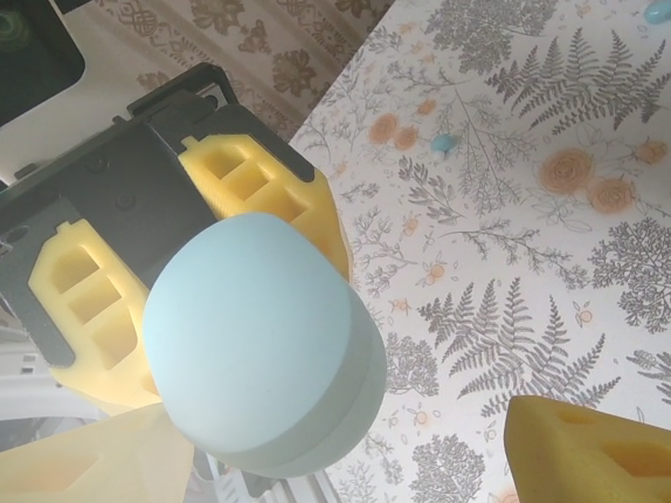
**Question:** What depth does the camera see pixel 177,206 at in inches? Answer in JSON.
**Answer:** {"value_in": 6.2}

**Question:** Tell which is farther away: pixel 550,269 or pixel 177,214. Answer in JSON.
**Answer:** {"value": "pixel 550,269"}

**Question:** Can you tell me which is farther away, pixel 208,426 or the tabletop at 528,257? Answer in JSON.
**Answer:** {"value": "tabletop at 528,257"}

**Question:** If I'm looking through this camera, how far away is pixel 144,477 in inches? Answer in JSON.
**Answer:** {"value_in": 2.9}

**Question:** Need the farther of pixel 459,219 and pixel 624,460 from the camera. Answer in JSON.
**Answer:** {"value": "pixel 459,219"}

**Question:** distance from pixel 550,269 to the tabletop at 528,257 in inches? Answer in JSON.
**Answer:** {"value_in": 0.7}

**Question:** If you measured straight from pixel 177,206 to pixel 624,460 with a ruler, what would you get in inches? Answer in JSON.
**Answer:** {"value_in": 5.5}

